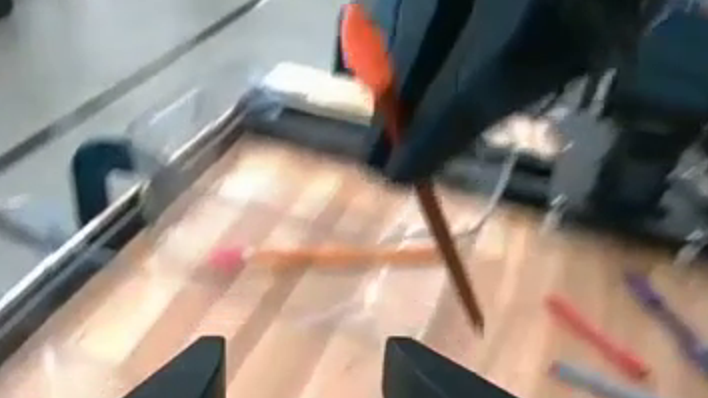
Determine the distance from the spot at (137, 19) to the orange-tan pencil at (337, 257). Tell me briefly.
approx 325.7 centimeters
Going by depth from the camera, is the spot at (401, 249) the nearer one relative to the spot at (495, 361)? Yes or no?
No
camera to the orange-tan pencil at (337, 257) distance pls
Tell me briefly.
Estimated at 50.9 centimeters.
